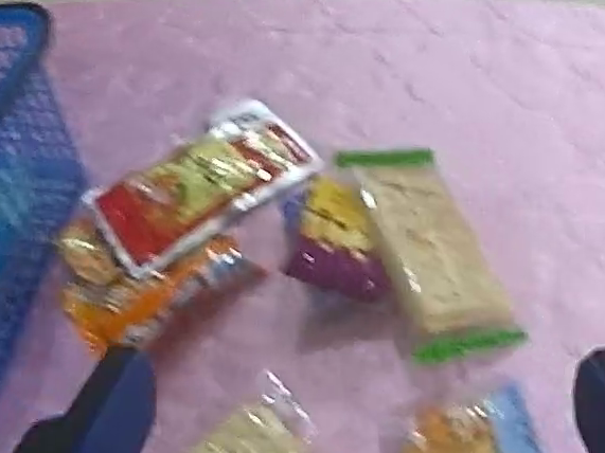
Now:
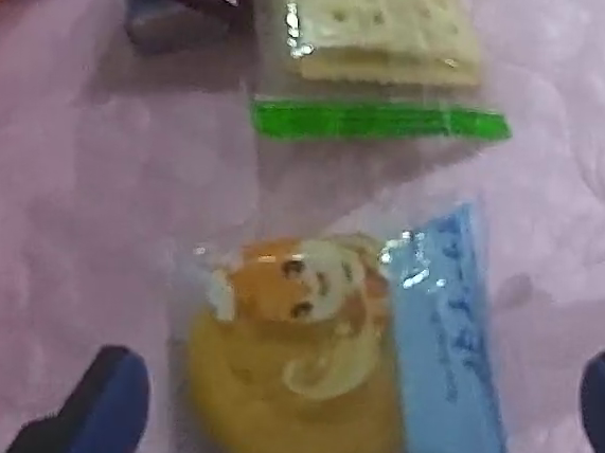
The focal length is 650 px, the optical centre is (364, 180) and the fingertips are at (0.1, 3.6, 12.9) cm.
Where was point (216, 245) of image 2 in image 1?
[399, 416]
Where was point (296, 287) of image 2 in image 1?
[449, 427]
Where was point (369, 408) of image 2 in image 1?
out of view
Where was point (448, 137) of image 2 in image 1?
[498, 345]
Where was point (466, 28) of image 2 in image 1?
[496, 285]
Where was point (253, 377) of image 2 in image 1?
out of view
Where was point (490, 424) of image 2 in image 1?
out of view
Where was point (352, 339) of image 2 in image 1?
[479, 445]
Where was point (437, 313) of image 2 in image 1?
[512, 427]
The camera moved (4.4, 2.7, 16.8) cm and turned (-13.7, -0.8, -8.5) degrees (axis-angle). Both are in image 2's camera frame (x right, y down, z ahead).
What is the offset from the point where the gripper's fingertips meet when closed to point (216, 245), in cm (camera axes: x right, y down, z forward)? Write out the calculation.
In image 1: (399, 416)
Lens distortion: small
Corrected for the turn = (399, 416) rotated by (13.7, 0.8, 8.5) degrees = (384, 255)
Parallax in x = 384 − 216 = 168 px
Pixels from centre = 384 − 364 = 20 px
Depth = (focal length × move right − pixels from centre × move ahead) ÷ parallax = (650 × 4.4 − 20 × 16.8) ÷ 168 = (2860 − 336) ÷ 168 = 2524 ÷ 168 = 15.0 cm
Right of the camera = (x − centre x) × depth ÷ focal length = (216 − 364) × 15.0 ÷ 650 = -3.4 cm
Down from the camera = (y − centre y) × depth ÷ focal length = (245 − 180) × 15.0 ÷ 650 = 1.5 cm
Offset = (right, down, depth) − fingertips = (-3.4, 1.5, 15.0) − (0.1, 3.6, 12.9) = (-3.5, -2.1, 2.1) cm
Between the fingers? no
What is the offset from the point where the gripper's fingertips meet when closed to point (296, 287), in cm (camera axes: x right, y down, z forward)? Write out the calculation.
In image 1: (449, 427)
Lens distortion: large, but it has little effect on this depth
Corrected for the turn = (449, 427) rotated by (13.7, 0.8, 8.5) degrees = (429, 271)
Parallax in x = 429 − 296 = 133 px
Pixels from centre = 429 − 364 = 65 px
Depth = (focal length × move right − pixels from centre × move ahead) ÷ parallax = (650 × 4.4 − 65 × 16.8) ÷ 133 = (2860 − 1092) ÷ 133 = 1768 ÷ 133 = 13.3 cm
Right of the camera = (x − centre x) × depth ÷ focal length = (296 − 364) × 13.3 ÷ 650 = -1.4 cm
Down from the camera = (y − centre y) × depth ÷ focal length = (287 − 180) × 13.3 ÷ 650 = 2.2 cm
Offset = (right, down, depth) − fingertips = (-1.4, 2.2, 13.3) − (0.1, 3.6, 12.9) = (-1.5, -1.4, 0.4) cm
Between the fingers? maybe
